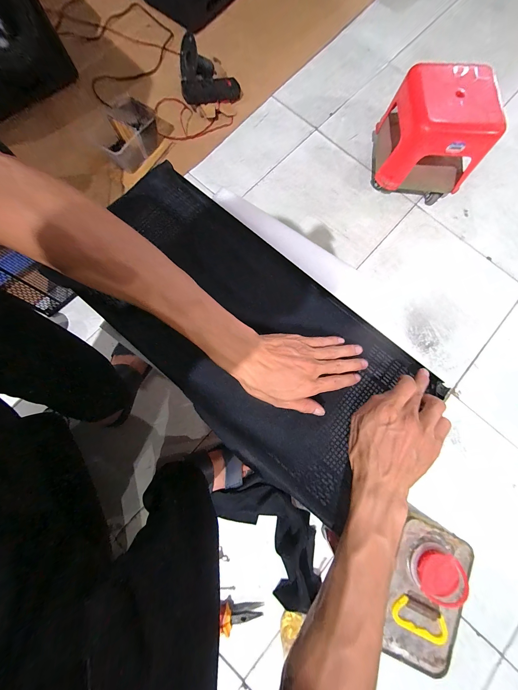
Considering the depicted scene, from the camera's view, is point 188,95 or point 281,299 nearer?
point 281,299

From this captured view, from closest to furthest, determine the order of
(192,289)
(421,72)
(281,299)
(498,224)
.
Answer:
(192,289), (281,299), (421,72), (498,224)

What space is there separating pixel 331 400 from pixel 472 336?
1.927 ft

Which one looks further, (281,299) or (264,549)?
(264,549)

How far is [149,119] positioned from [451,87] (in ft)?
2.37

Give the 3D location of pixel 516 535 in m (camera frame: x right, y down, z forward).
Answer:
(0.602, 0.445, 0.556)

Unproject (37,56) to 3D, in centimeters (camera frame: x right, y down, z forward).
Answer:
(-62.4, -81.4, 67.2)

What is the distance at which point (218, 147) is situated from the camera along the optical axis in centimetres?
73.2

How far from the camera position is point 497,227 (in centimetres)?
69.5

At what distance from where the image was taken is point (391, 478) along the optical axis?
24.9cm

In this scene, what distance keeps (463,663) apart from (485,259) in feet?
3.22

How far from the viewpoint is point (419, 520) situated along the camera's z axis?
34.6cm

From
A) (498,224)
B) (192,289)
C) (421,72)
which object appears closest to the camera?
(192,289)

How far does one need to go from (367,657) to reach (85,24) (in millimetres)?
1591

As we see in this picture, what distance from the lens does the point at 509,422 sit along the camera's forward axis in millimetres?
601

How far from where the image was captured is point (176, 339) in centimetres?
33.9

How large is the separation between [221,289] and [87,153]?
679 millimetres

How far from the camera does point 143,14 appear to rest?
0.78m

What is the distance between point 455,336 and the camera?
0.65 m

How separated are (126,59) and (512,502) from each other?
162.5 centimetres

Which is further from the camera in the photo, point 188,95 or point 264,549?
point 188,95

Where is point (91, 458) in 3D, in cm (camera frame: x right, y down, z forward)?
(-39.8, 27.0, 56.7)

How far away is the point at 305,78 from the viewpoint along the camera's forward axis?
0.77 m
